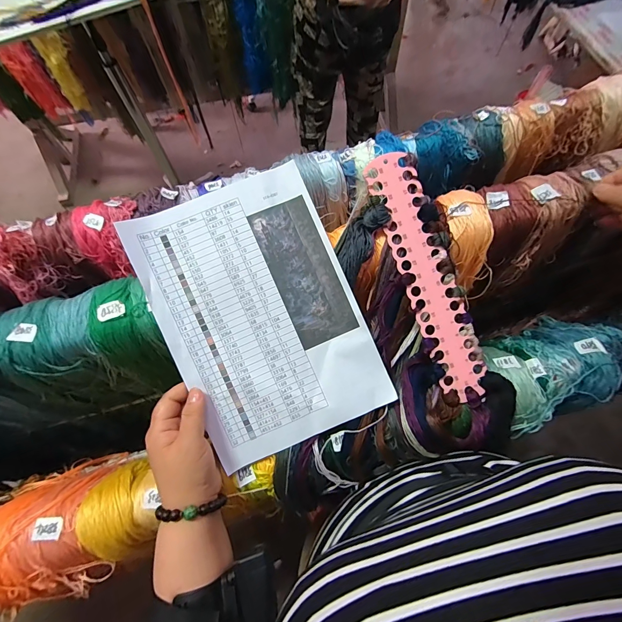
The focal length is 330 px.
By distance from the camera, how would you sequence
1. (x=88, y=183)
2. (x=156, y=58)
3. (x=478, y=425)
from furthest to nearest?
1. (x=88, y=183)
2. (x=156, y=58)
3. (x=478, y=425)

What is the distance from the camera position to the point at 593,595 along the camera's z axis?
165mm

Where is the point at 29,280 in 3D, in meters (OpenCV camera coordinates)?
(-0.413, -0.045, 0.478)

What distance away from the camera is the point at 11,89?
4.406 feet

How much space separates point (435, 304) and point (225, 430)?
0.910 ft

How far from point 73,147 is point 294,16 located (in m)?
1.635

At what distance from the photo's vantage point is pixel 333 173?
50.4 cm

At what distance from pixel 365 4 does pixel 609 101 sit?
85.2 centimetres

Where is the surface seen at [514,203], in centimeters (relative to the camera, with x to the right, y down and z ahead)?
(24.9, -13.1, 39.9)

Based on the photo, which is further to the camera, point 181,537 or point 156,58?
point 156,58

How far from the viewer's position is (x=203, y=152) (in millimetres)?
1895

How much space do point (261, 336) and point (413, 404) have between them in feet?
0.618

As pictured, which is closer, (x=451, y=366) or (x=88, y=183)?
(x=451, y=366)

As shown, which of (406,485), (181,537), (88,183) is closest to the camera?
(181,537)

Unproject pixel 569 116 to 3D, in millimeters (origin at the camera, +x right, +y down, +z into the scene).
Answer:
(427, -322, 538)

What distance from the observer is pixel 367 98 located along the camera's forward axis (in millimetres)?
1328

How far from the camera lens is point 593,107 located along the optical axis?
542 mm

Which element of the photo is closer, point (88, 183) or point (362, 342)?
point (362, 342)

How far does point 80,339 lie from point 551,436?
1.598 m

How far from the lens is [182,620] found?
262 mm

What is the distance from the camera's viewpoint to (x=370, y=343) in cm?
36.8

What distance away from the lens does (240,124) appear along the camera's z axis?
68.79 inches

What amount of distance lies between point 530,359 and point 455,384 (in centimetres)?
11.1
